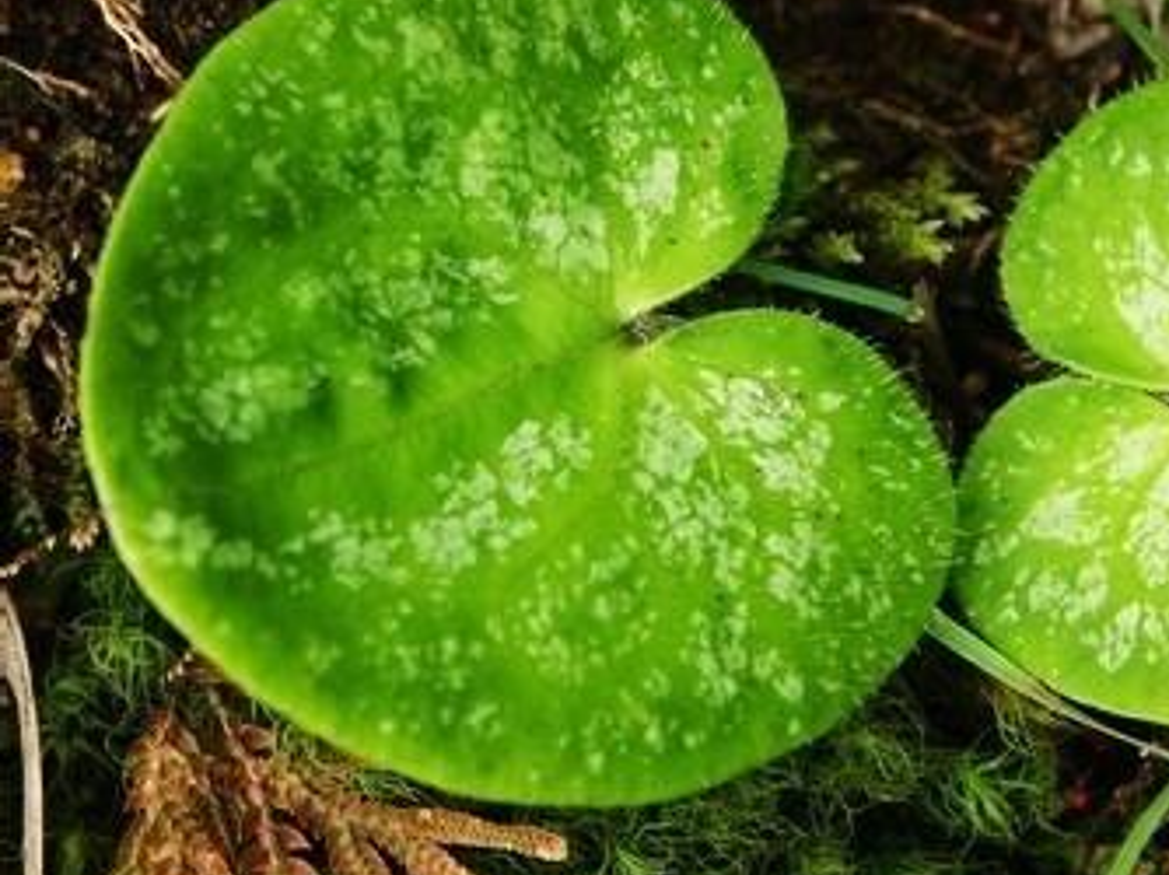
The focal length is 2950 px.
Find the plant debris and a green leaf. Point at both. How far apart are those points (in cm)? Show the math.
Plant debris: pixel (288, 866), depth ≈ 22.0 cm
Green leaf: pixel (498, 386), depth ≈ 20.8 cm
Difference in the image plane ≈ 4.0 cm
Depth difference = 22.0 - 20.8 = 1.2 cm
Distance = sqrt(difference in the image plane^2 + depth difference^2) = sqrt(4.0^2 + 1.2^2) = 4.2 cm
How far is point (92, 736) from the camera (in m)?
0.226
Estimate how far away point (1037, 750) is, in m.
0.232
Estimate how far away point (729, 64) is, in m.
0.220
